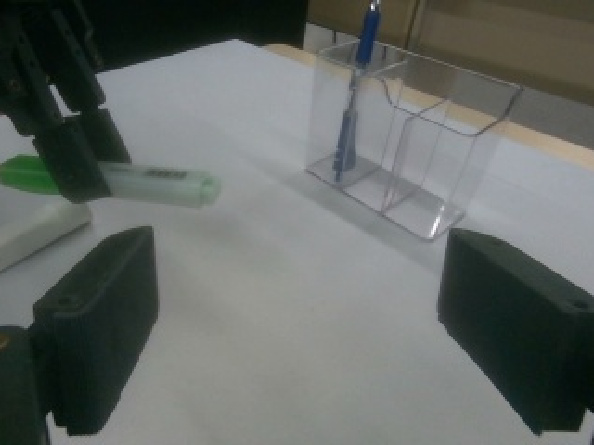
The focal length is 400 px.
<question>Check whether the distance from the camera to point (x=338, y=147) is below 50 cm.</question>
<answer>yes</answer>
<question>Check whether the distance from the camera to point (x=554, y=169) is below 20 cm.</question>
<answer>no</answer>
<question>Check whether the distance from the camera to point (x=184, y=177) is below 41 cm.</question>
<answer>yes</answer>
